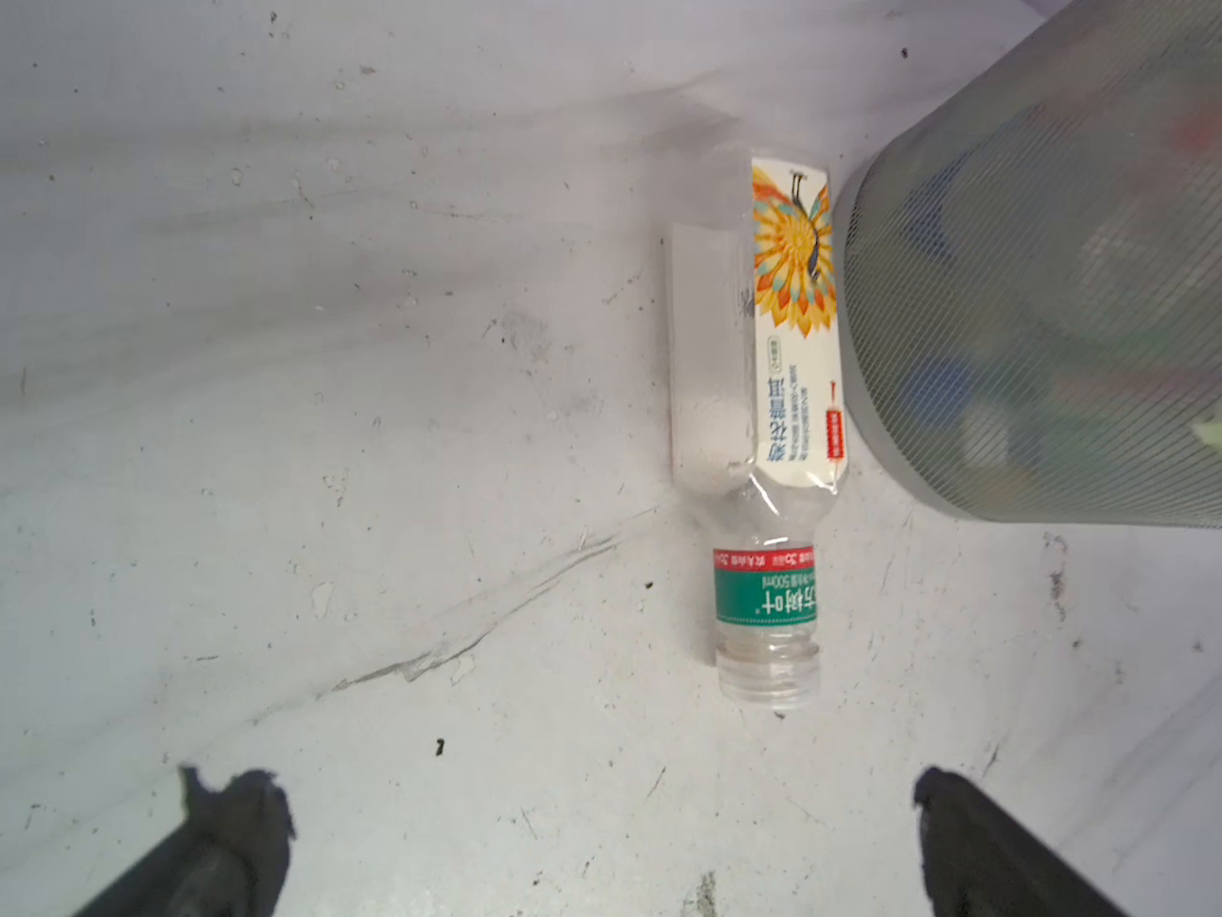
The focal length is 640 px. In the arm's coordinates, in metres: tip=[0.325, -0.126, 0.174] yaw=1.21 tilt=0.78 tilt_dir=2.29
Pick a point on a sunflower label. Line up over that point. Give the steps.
Sunflower label: pixel (791, 202)
Spot straight below the gripper: (433, 675)
Gap right in the image ≈ 0.112 m
Gap up in the image ≈ 0.163 m
Image right, in the arm's axes = (cos(yaw), sin(yaw)) = (cos(1.21), sin(1.21)) = (0.353, 0.936)
Image up, in the arm's axes = (-sin(yaw), cos(yaw)) = (-0.936, 0.353)
Move = gap right × image right + gap up × image up = 0.112 × (0.353, 0.936) + 0.163 × (-0.936, 0.353) = (-0.113, 0.162) m
New position = tip + move = (0.325, -0.126) + (-0.113, 0.162) = (0.212, 0.036) m
Length of the move = √((-0.113)² + 0.162²) = 0.198 m
Lined up before moving (within 0.02 m)? 0.198 ≥ 0.02, so no
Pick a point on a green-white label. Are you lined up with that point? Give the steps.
Green-white label: pixel (759, 584)
Spot straight below the gripper: (433, 675)
Gap right in the image ≈ 0.111 m
Gap up in the image ≈ 0.030 m
Image right, in the arm's axes = (cos(yaw), sin(yaw)) = (cos(1.21), sin(1.21)) = (0.353, 0.936)
Image up, in the arm's axes = (-sin(yaw), cos(yaw)) = (-0.936, 0.353)
Move = gap right × image right + gap up × image up = 0.111 × (0.353, 0.936) + 0.030 × (-0.936, 0.353) = (0.011, 0.114) m
New position = tip + move = (0.325, -0.126) + (0.011, 0.114) = (0.336, -0.012) m
Length of the move = √(0.011² + 0.114²) = 0.115 m
Lined up (within 0.02 m)? 0.115 ≥ 0.02, so no
